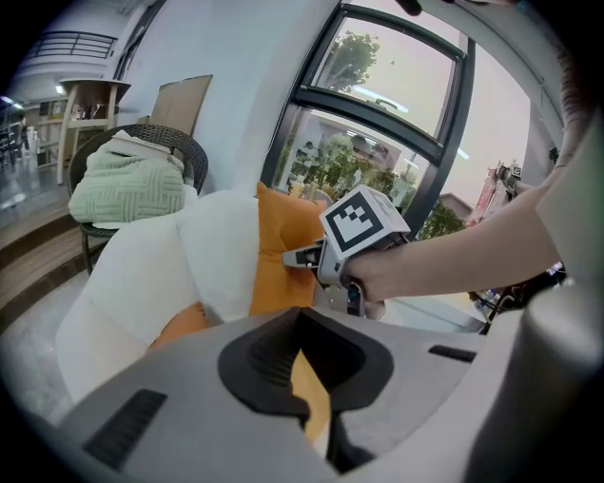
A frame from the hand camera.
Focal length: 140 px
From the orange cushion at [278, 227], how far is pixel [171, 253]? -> I get 10.1 in.
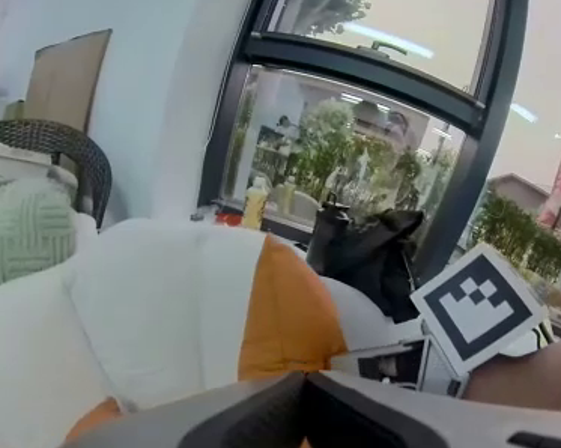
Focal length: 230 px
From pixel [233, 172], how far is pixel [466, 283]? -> I get 38.1 in.
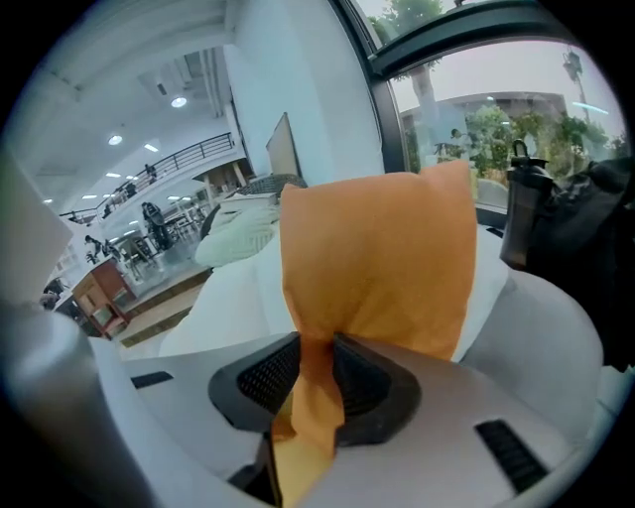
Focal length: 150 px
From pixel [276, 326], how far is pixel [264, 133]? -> I get 59.4 in.
